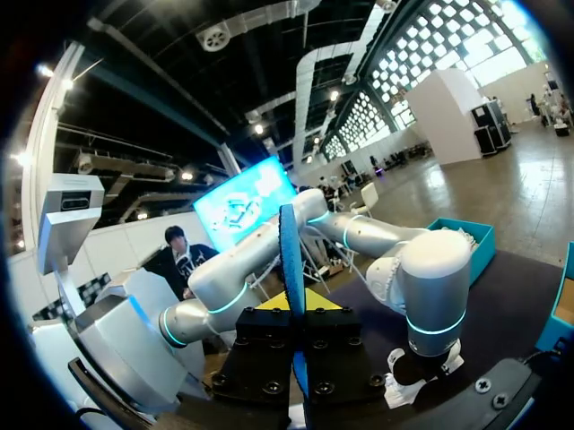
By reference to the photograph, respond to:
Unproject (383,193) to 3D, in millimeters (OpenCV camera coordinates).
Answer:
(2653, -862, 5535)

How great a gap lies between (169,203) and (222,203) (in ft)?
19.138

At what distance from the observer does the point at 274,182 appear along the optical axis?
1.832m

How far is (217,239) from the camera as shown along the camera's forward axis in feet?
6.069

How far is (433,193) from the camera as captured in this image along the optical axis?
3.416 m

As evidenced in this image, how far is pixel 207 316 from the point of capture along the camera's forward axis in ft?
1.181

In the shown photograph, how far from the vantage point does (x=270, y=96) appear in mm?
5030

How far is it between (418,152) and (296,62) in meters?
5.496

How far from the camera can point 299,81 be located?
4638 mm

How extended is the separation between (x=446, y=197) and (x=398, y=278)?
387.1 cm

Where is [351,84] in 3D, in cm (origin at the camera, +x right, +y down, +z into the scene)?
(203.4, -536.8, 585.8)

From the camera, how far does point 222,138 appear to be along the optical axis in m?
5.899

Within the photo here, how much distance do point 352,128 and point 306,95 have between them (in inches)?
110.95

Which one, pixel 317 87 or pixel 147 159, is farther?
pixel 317 87

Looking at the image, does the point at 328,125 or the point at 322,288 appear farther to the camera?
the point at 328,125

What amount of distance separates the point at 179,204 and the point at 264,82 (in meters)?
5.392

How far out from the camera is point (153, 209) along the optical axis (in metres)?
5.242

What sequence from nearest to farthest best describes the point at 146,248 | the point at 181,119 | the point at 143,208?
the point at 146,248
the point at 181,119
the point at 143,208

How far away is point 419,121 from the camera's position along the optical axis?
4.599m

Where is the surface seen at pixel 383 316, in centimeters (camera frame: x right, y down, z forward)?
(34.4, 39.7, 64.8)

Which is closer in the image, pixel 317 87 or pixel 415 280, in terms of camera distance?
pixel 415 280

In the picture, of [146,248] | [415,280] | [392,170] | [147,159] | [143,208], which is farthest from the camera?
[392,170]

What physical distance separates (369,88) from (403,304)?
8.382m
